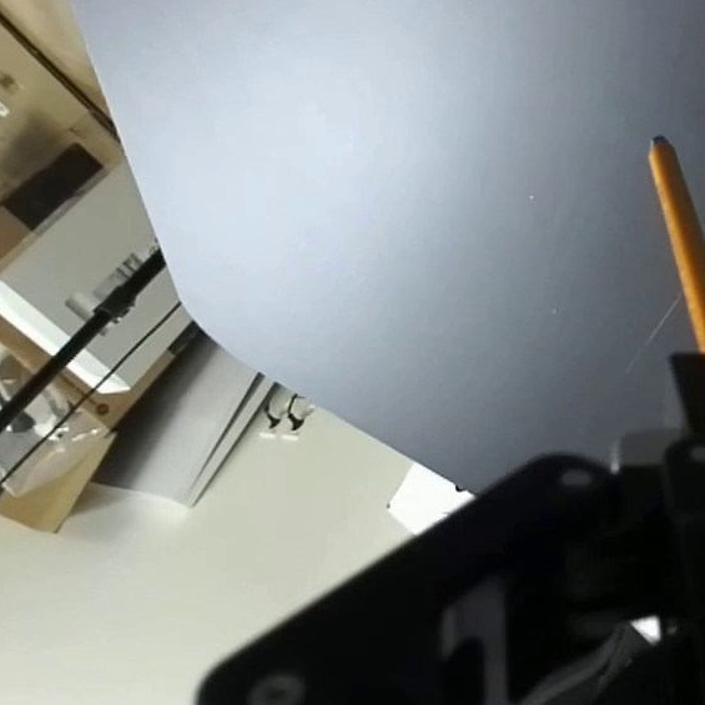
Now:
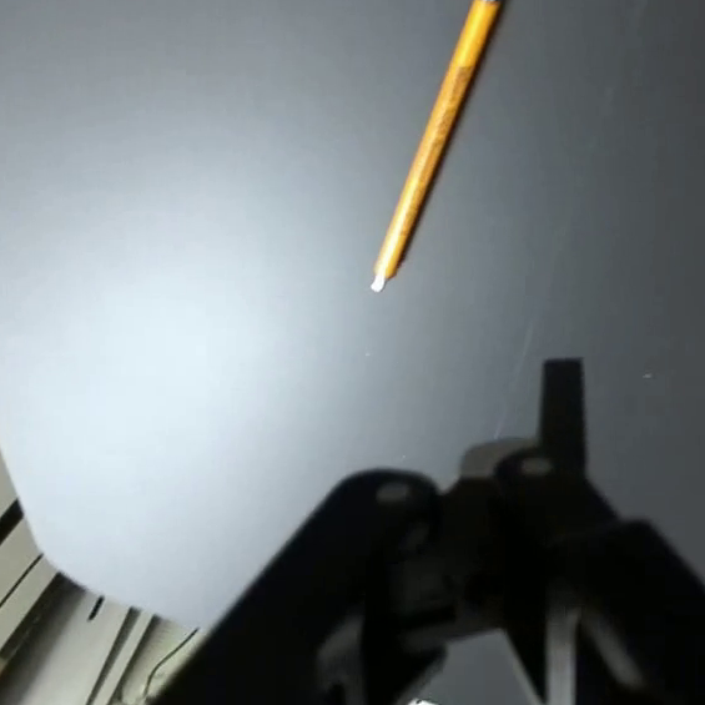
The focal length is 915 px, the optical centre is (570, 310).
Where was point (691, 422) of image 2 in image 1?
out of view
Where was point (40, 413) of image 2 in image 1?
[181, 180]
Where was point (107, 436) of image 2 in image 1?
[246, 216]
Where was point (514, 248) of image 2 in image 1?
out of view
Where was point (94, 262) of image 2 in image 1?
[235, 31]
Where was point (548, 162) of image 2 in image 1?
out of view
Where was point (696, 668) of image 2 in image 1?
on the gripper
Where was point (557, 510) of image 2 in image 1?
on the gripper
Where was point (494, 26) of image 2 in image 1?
out of view
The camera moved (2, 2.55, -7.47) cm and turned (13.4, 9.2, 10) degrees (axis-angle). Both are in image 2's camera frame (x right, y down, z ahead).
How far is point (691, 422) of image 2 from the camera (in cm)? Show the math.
Match in image 1: out of view, so can't triangulate
Depth: about 41.4 cm
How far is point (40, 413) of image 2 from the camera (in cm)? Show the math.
Match in image 1: (181, 180)
Lens distortion: small
With the camera's turn undone = (181, 180) rotated by (-13.4, -9.2, -10) degrees = (-8, 482)
Shift in y = 482 - 413 = 69 px
Pixels from centre = 482 - 310 = 172 px
Depth = (focal length * move down - pixels from centre * move ahead) / shift = (915 * 2.55 - 172 * (-7.47)) / 69 = (2333.25 - (-1284.84)) / 69 = 3618.09 / 69 = 52.4 cm
